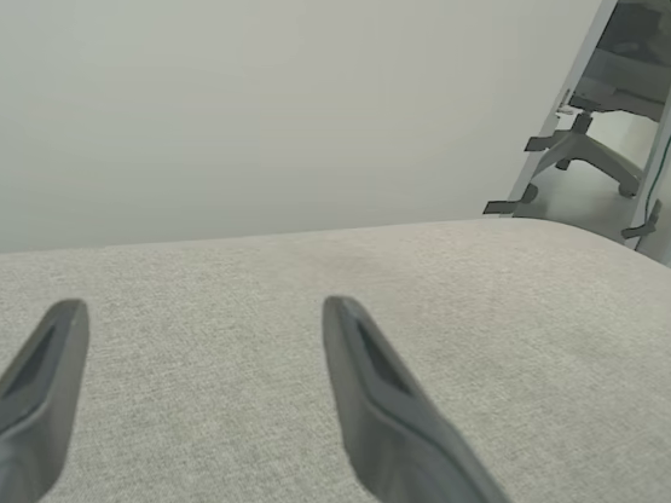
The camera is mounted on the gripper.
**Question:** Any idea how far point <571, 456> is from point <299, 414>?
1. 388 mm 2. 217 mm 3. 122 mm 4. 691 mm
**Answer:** 3.

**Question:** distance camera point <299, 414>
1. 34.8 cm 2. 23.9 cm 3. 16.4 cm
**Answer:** 2.

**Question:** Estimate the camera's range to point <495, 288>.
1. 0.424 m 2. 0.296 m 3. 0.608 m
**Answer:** 1.

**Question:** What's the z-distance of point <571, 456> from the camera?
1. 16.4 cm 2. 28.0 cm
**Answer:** 2.

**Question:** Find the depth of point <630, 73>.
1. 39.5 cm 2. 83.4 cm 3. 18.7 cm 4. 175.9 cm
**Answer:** 4.

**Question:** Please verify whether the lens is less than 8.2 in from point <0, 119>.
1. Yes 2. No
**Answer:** 2.

